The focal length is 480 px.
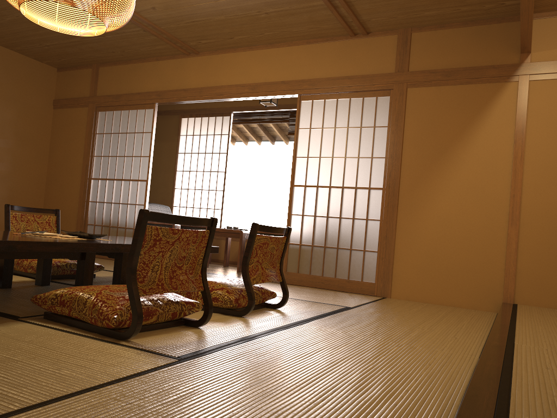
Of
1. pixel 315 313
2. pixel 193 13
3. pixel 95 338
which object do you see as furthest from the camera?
pixel 193 13

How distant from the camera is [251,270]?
9.24 feet

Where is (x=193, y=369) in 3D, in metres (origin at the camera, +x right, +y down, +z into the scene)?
(-0.29, 0.52, 1.67)

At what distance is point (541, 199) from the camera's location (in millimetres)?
3897

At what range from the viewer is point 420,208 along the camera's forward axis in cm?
432

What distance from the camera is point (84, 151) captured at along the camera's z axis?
6286mm

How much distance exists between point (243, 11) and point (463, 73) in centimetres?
205

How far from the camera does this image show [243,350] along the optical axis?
1.98 metres

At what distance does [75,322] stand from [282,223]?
11533mm

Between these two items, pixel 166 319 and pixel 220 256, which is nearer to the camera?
pixel 166 319

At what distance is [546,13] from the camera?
3.97m

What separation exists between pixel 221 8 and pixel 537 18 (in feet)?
8.88

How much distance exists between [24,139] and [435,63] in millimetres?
5118

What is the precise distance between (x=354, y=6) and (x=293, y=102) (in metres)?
2.73

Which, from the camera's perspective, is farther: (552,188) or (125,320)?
(552,188)

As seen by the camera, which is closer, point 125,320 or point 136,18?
point 125,320

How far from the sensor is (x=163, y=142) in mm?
7890

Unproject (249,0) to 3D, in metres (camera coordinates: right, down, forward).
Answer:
(-0.25, -1.90, 4.21)

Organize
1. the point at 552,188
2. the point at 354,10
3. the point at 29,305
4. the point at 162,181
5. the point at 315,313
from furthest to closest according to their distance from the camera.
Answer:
the point at 162,181, the point at 354,10, the point at 552,188, the point at 315,313, the point at 29,305

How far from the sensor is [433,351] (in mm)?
2283

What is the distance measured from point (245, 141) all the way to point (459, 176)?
5489 mm

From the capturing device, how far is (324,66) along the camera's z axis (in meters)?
4.84

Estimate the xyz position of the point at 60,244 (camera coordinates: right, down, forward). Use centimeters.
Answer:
(-110, 13, 243)
